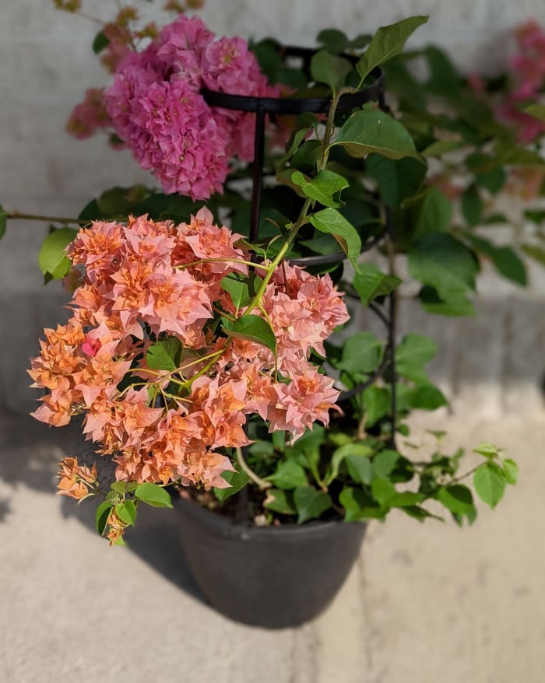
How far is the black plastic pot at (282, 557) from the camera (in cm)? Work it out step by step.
Endpoints: (174, 515), (363, 540)
Actual size ≈ 27.8 cm
Apparent size = √((363 − 174)² + (540 − 515)²) = 191 px
Focal length ≈ 740 px
Depth = focal length × actual size ÷ apparent size = 740 × 27.8 ÷ 191 = 107.7 cm
